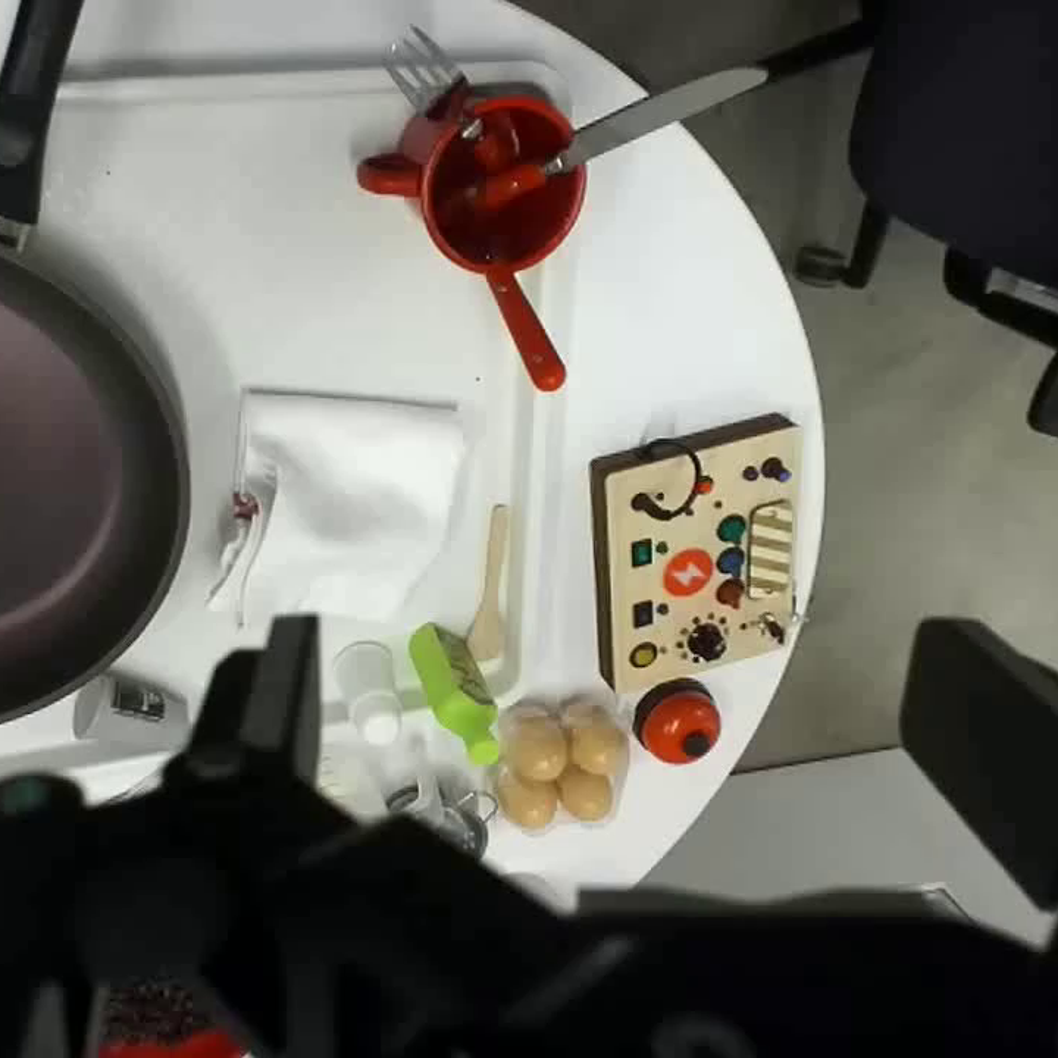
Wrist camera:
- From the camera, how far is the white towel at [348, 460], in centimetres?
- Approx. 67.6 cm
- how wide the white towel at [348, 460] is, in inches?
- Approx. 5.3 in
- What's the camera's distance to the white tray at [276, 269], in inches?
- Approx. 24.9 in
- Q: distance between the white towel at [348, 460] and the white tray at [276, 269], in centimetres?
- Approx. 12.4 cm
